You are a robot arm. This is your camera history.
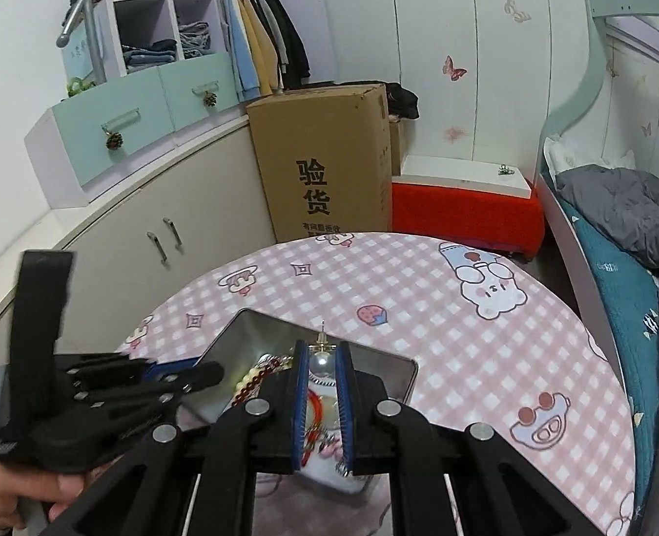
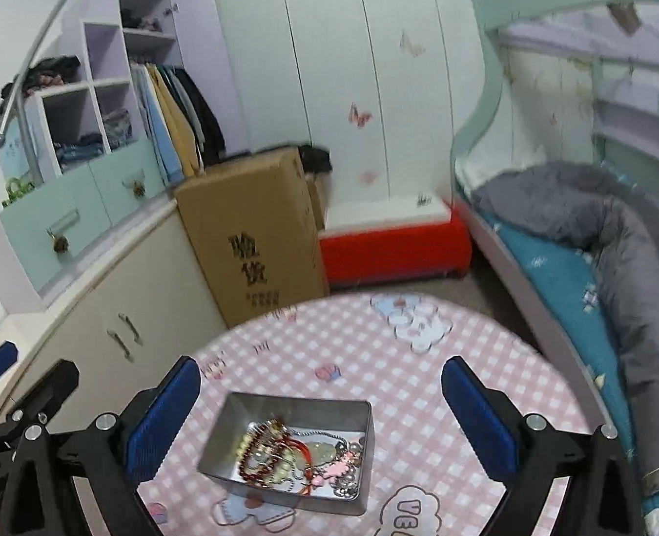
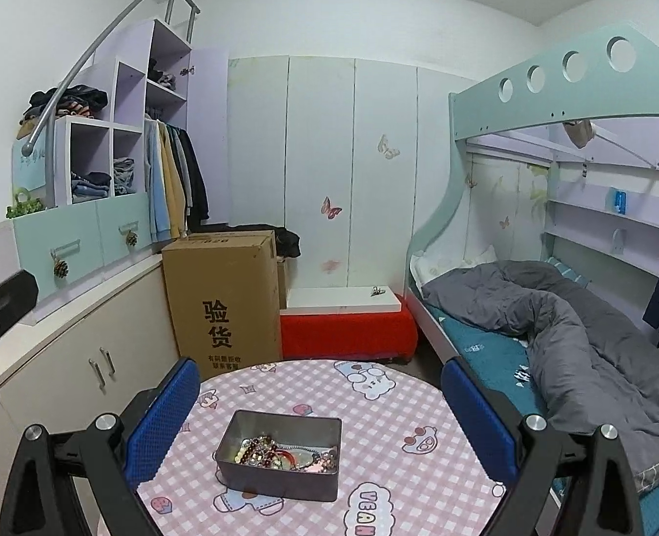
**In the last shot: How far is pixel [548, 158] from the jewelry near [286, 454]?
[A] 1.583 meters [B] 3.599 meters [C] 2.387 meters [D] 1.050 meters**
[C]

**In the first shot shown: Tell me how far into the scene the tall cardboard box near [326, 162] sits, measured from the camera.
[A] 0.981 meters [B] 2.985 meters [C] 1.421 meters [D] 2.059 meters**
[A]

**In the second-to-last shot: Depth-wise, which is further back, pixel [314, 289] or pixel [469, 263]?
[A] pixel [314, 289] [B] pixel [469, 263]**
[B]

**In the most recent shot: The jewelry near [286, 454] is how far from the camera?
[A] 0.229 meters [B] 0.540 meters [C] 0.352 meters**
[C]

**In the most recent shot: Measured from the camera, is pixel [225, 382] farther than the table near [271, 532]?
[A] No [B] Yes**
[B]

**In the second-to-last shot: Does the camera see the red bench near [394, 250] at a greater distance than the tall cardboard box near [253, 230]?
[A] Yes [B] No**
[A]

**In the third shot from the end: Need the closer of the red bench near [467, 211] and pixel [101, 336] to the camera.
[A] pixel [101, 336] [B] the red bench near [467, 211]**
[A]

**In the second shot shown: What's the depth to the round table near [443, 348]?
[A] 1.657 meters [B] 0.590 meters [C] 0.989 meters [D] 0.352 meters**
[D]

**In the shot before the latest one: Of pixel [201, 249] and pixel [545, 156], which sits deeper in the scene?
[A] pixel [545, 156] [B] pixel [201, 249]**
[A]

